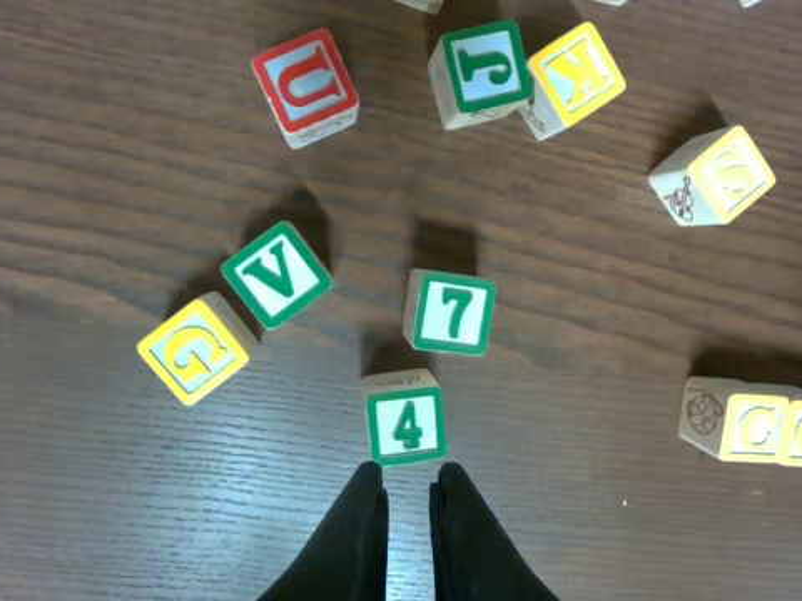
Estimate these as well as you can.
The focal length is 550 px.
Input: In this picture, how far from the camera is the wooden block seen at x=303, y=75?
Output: 7.6 inches.
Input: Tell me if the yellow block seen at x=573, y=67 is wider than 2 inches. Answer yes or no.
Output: No.
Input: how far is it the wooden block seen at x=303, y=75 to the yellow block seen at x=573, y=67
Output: 4.0 inches.
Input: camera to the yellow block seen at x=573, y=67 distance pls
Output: 8.1 inches.
